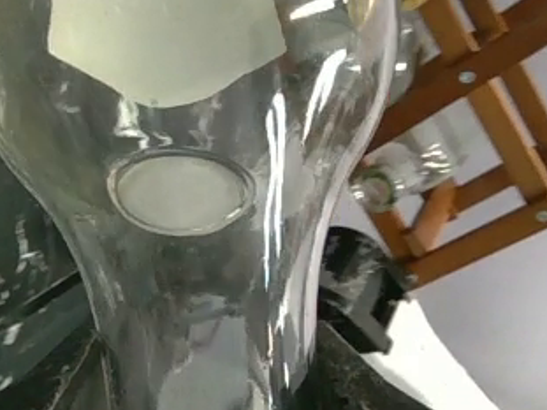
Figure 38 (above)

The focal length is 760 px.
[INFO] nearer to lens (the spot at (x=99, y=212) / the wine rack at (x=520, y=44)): the spot at (x=99, y=212)
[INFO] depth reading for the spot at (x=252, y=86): 117 mm
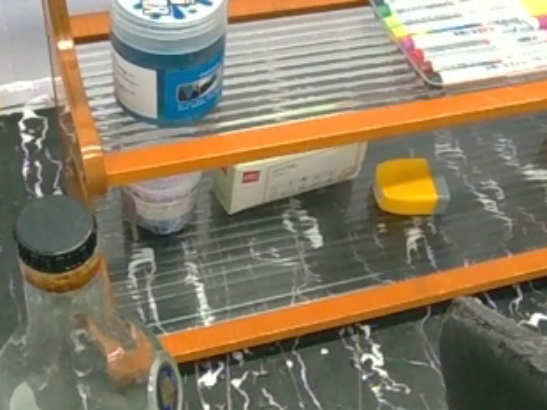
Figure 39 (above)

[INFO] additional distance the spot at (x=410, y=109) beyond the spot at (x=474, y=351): 326 mm
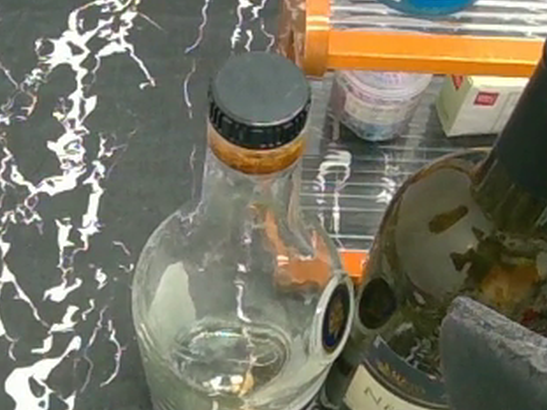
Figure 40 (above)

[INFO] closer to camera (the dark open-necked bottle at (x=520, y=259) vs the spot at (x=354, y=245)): the dark open-necked bottle at (x=520, y=259)
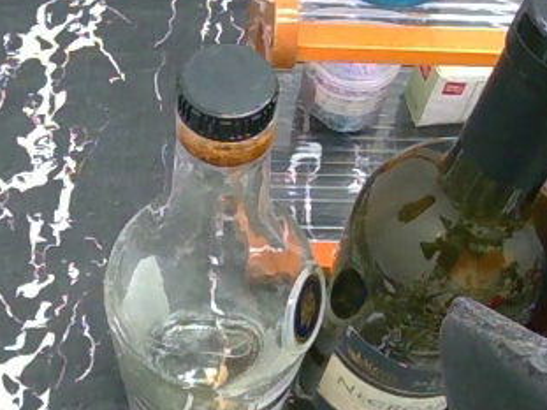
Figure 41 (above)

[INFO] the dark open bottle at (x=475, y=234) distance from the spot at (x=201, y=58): 103 mm
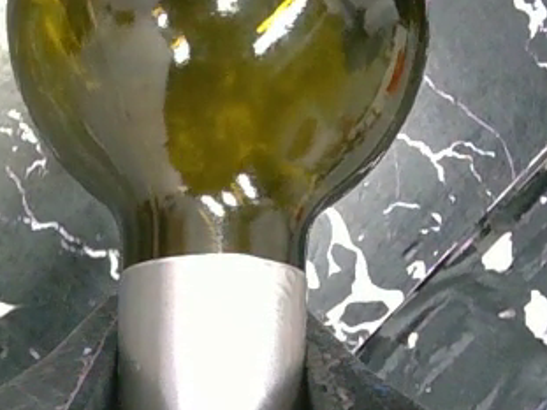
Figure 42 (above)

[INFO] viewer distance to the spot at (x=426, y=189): 272 mm
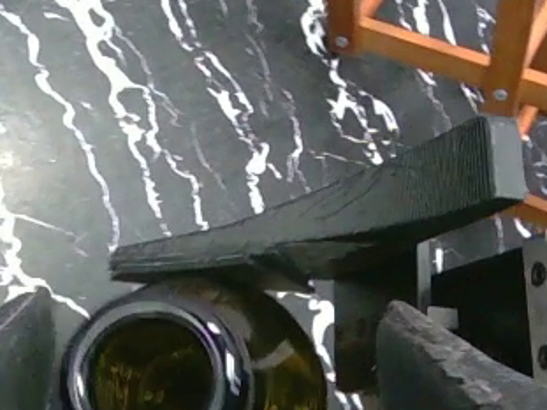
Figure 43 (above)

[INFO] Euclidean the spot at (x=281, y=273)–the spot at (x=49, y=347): 98 mm
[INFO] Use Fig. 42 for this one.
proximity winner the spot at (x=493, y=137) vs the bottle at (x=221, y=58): the bottle at (x=221, y=58)
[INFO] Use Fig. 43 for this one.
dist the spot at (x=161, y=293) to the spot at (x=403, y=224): 67 mm
